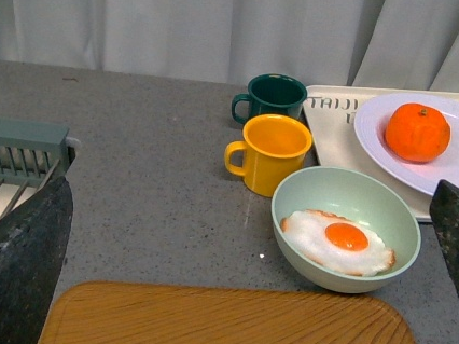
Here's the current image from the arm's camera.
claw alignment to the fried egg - right 0.110 meters, down 0.240 meters
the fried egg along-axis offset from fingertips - 0.212 meters
